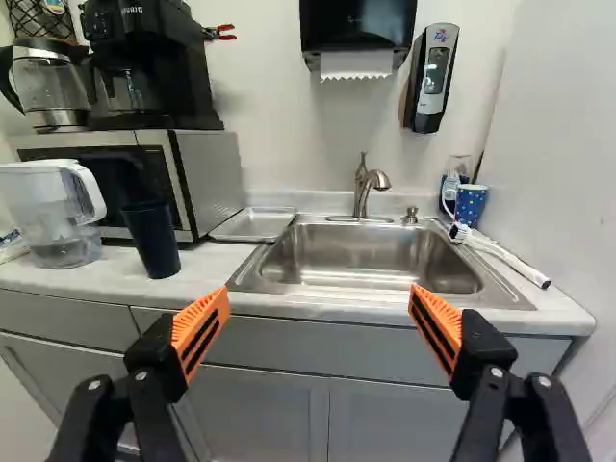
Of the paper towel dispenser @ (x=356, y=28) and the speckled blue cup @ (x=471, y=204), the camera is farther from the speckled blue cup.
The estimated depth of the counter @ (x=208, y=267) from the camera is 57.4 centimeters.
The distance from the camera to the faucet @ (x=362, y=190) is 82.0 centimeters.
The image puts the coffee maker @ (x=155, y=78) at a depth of 62.5 centimeters.
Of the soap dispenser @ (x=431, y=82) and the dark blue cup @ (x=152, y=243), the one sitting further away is the soap dispenser.
